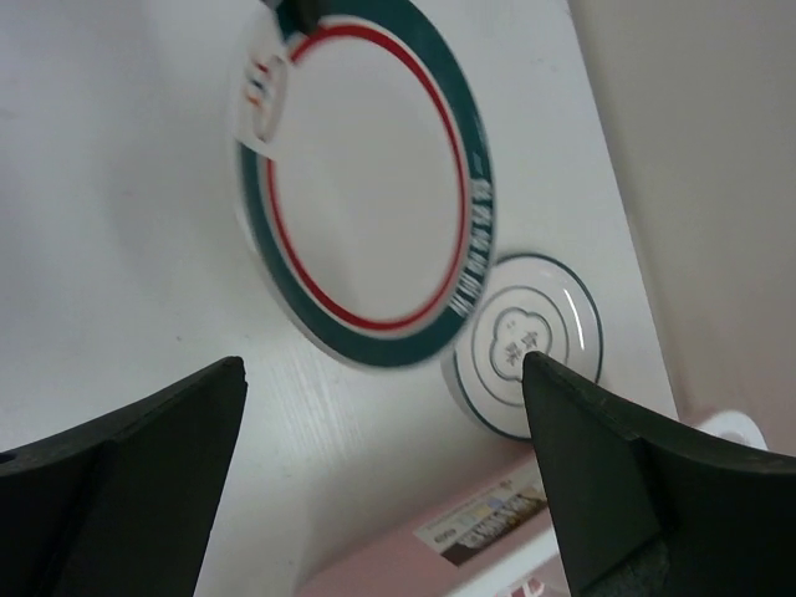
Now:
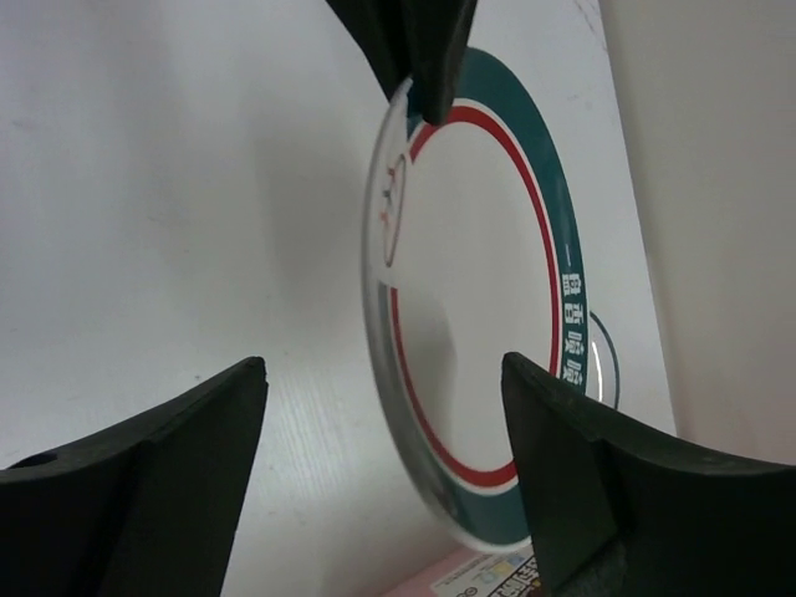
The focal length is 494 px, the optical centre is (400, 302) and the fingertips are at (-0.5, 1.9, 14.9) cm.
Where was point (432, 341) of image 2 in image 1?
[324, 240]
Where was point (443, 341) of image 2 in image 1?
[333, 242]
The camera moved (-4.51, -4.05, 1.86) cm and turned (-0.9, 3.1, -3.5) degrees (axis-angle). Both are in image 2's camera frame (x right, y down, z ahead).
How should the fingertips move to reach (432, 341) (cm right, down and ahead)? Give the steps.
Match in image 1: (324, 240)
Lens distortion: small
With the camera's turn undone = (324, 240) rotated by (0.9, -3.1, 3.5) degrees = (300, 226)
Disparity in x = 300 - 432 = -132 px
Pixels from centre = 300 - 400 = -100 px
Depth = (focal length × move right - pixels from centre × move ahead) / disparity = (494 × (-4.51) - (-100) × 1.86) / (-132) = (-2227.94 - (-186)) / (-132) = -2041.94 / (-132) = 15.5 cm
Right of the camera = (x - centre x) × depth / focal length = (432 - 400) × 15.5 / 494 = 1.0 cm
Down from the camera = (y - centre y) × depth / focal length = (341 - 302) × 15.5 / 494 = 1.2 cm
From the fingertips = (right, down, depth) - fingertips = (1.0, 1.2, 15.5) - (-0.5, 1.9, 14.9) = (1.5, -0.7, 0.6) cm
Would the fingertips close on that exact spot? maybe
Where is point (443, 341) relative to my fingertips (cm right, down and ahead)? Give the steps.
Match in image 1: (333, 242)
Lens distortion: small
With the camera's turn undone = (333, 242) rotated by (0.9, -3.1, 3.5) degrees = (309, 229)
Disparity in x = 309 - 443 = -134 px
Pixels from centre = 309 - 400 = -91 px
Depth = (focal length × move right - pixels from centre × move ahead) / disparity = (494 × (-4.51) - (-91) × 1.86) / (-134) = (-2227.94 - (-169.26)) / (-134) = -2058.68 / (-134) = 15.4 cm
Right of the camera = (x - centre x) × depth / focal length = (443 - 400) × 15.4 / 494 = 1.3 cm
Down from the camera = (y - centre y) × depth / focal length = (341 - 302) × 15.4 / 494 = 1.2 cm
From the fingertips = (right, down, depth) - fingertips = (1.3, 1.2, 15.4) - (-0.5, 1.9, 14.9) = (1.8, -0.7, 0.5) cm
Would the fingertips close on that exact spot? maybe
